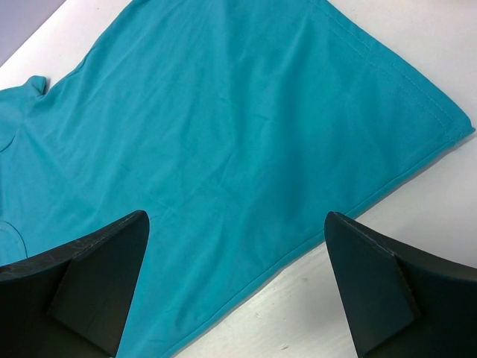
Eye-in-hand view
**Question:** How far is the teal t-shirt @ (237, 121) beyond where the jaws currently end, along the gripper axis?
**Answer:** Roughly 161 mm

